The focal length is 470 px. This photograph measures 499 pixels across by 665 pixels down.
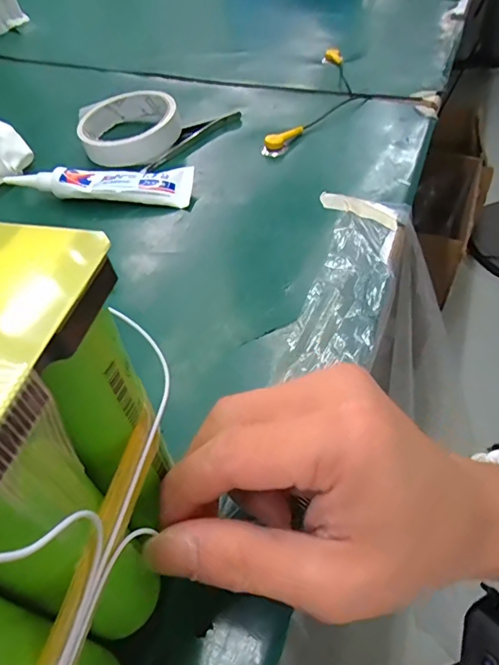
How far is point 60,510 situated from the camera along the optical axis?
109mm

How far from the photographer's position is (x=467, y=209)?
3.139ft

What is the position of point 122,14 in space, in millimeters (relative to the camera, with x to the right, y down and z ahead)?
(-486, -1219, 1790)

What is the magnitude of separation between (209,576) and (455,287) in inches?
49.18

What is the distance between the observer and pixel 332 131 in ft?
1.370

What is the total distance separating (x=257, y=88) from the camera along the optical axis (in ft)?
1.566

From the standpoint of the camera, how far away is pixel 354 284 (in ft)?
0.959

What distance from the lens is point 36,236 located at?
0.369ft

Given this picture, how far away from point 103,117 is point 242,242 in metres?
0.201

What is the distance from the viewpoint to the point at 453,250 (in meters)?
0.870

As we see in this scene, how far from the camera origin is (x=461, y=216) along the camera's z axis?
97.2 cm

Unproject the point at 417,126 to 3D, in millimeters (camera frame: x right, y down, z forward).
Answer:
(147, -181, 409)

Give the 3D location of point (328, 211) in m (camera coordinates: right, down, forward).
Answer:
(0.059, -0.089, 0.345)

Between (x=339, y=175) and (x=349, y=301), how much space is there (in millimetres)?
147

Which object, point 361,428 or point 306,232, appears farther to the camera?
point 306,232

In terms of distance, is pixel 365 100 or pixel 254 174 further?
pixel 365 100

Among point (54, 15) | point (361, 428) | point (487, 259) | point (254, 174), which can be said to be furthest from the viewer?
point (54, 15)

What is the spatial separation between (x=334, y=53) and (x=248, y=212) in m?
0.268

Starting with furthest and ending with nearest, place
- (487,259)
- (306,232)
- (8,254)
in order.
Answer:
(487,259) → (306,232) → (8,254)

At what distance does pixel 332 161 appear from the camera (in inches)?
15.52

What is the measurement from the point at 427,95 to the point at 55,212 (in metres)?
0.355

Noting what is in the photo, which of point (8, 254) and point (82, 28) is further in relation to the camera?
point (82, 28)
